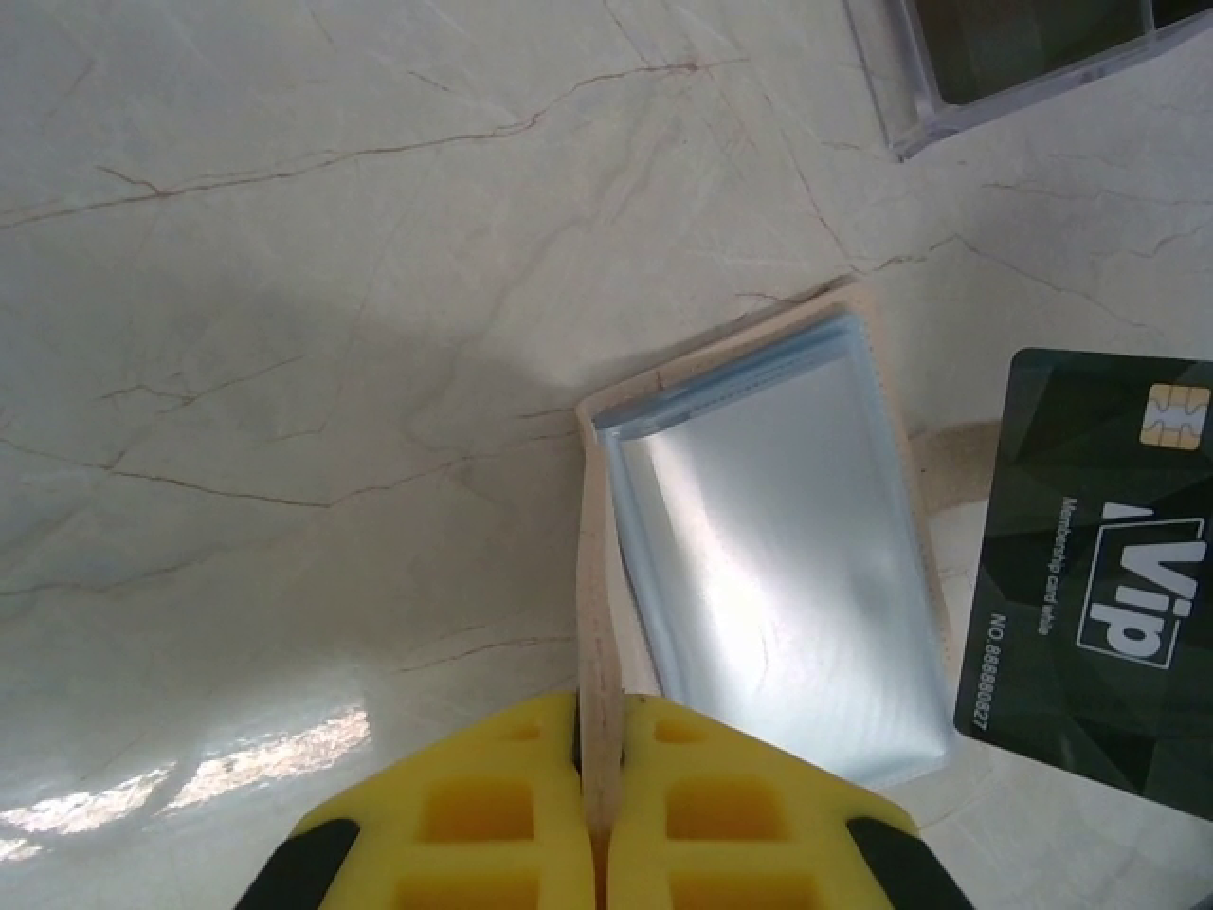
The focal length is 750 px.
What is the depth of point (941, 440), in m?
0.19
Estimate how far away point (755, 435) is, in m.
0.14
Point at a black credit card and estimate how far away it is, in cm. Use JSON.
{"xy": [1088, 649], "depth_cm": 14.4}
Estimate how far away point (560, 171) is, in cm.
13.2
